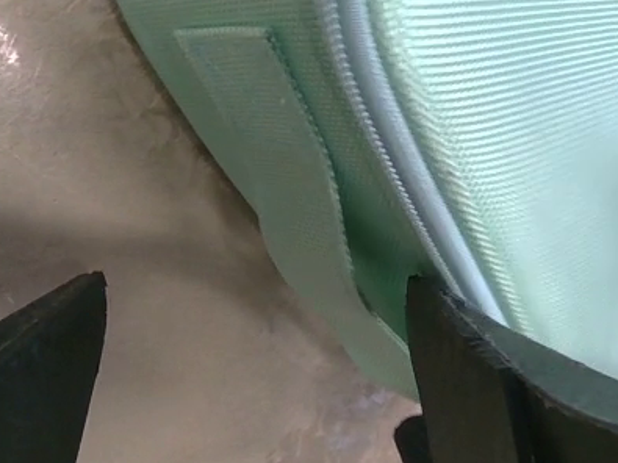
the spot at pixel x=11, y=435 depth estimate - 4 inches
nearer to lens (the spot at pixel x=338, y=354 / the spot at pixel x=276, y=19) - the spot at pixel x=276, y=19
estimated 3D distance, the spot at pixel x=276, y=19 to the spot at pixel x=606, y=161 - 4 inches
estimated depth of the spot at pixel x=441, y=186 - 5 inches
